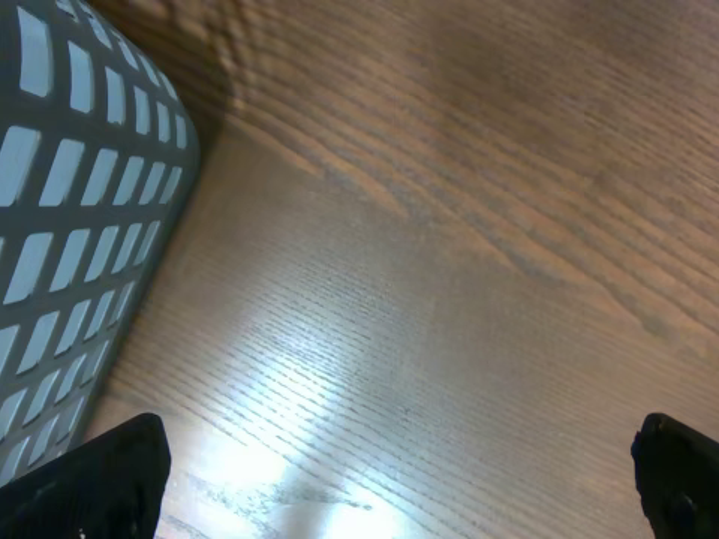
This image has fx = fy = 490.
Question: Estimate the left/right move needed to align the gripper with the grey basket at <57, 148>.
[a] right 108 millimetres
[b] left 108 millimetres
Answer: b

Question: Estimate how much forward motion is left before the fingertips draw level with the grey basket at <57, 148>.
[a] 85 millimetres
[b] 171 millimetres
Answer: a

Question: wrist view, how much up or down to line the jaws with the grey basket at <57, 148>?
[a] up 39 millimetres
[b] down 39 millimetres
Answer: a

